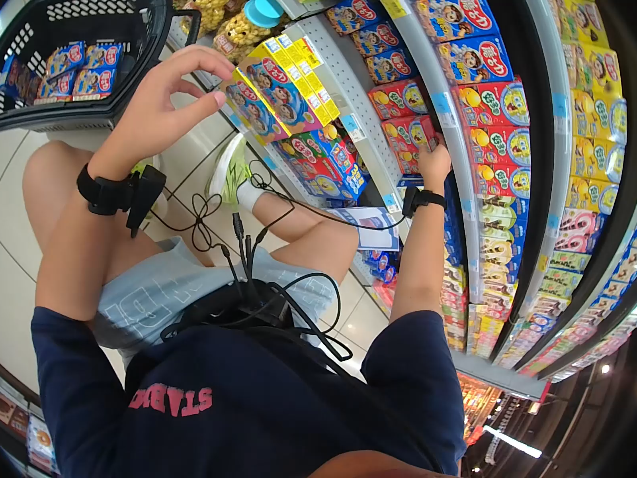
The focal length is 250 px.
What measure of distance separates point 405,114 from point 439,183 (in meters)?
0.230

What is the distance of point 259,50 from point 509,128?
1.756 ft

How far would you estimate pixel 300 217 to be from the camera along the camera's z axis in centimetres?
67.8

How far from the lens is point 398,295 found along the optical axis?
41.5 centimetres

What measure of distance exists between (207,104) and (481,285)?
3.405ft

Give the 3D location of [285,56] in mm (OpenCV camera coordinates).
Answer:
(-65, -391, 414)

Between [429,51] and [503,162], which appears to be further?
[503,162]

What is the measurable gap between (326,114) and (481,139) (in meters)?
0.353

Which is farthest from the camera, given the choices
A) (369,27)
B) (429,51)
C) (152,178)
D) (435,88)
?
(369,27)

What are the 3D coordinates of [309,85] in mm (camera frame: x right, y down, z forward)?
(-15, -345, 472)

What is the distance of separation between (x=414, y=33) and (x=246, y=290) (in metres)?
0.524

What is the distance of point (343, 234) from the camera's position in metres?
0.687

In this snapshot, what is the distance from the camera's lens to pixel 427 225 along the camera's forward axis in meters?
0.444

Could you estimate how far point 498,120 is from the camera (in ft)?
1.089

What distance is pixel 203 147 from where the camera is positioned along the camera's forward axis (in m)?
0.746

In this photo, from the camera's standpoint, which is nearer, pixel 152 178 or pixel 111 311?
pixel 152 178

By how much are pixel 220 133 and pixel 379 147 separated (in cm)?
56.1

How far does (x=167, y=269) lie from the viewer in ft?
1.052

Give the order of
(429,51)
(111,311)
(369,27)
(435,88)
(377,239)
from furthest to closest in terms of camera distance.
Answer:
(377,239) > (369,27) > (435,88) > (429,51) > (111,311)

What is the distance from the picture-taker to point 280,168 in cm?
83.7

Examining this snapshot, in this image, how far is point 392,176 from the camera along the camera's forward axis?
0.696 m

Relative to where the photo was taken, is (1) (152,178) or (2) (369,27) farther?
(2) (369,27)

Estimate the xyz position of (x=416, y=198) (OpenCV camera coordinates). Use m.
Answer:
(0.214, -0.086, 0.498)
